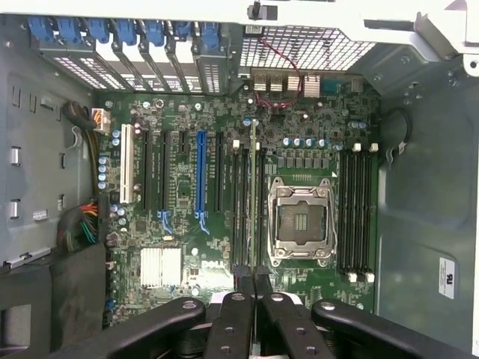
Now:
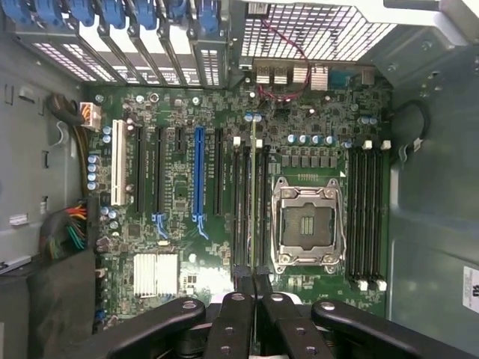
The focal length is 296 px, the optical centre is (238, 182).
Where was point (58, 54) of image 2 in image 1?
[74, 67]
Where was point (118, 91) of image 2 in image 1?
[126, 98]
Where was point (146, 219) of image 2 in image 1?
[152, 216]
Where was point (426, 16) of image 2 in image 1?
[403, 35]
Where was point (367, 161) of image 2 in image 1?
[356, 163]
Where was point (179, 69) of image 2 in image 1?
[183, 77]
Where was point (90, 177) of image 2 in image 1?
[100, 177]
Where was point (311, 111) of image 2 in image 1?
[305, 116]
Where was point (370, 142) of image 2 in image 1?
[359, 145]
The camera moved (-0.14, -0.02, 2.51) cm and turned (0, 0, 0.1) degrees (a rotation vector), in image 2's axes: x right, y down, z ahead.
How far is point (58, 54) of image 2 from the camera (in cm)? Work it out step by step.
Same point in image 1: (74, 67)
Lens distortion: small
Without the rotation = (74, 67) rotated by (0, 0, -0.1) degrees = (74, 67)
Parallax in x = 74 − 58 = 16 px
Pixels from centre = 74 − 238 = -164 px
Depth = (focal length × move right − pixels from centre × move ahead) ÷ parallax = (296 × (-0.14) − (-164) × 2.51) ÷ 16 = (-41.44 − (-411.64)) ÷ 16 = 370.2 ÷ 16 = 23.1 cm
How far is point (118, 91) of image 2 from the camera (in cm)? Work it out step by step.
Same point in image 1: (126, 98)
Lens distortion: small
Without the rotation = (126, 98) rotated by (0, 0, -0.1) degrees = (126, 98)
Parallax in x = 126 − 118 = 8 px, too small to triangulate
Estimated depth ≈ 30.6 cm
